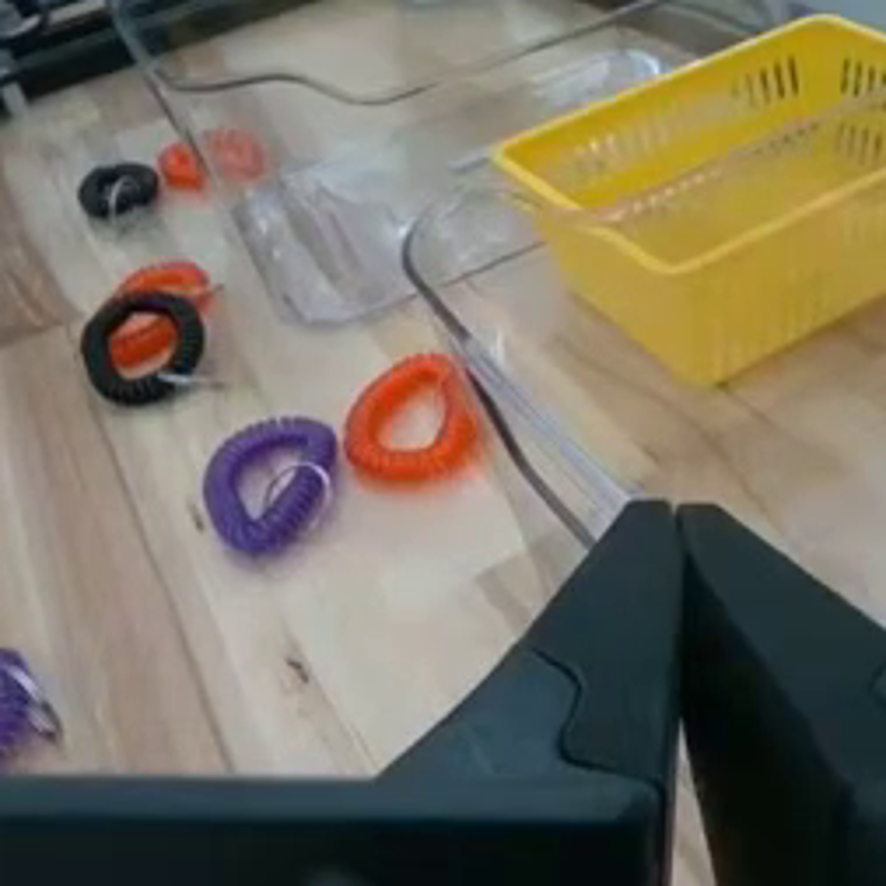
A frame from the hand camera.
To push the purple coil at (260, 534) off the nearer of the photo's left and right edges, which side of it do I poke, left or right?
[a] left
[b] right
b
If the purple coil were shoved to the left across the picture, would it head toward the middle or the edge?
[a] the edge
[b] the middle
a
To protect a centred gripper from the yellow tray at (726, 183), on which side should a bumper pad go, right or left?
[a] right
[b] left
a
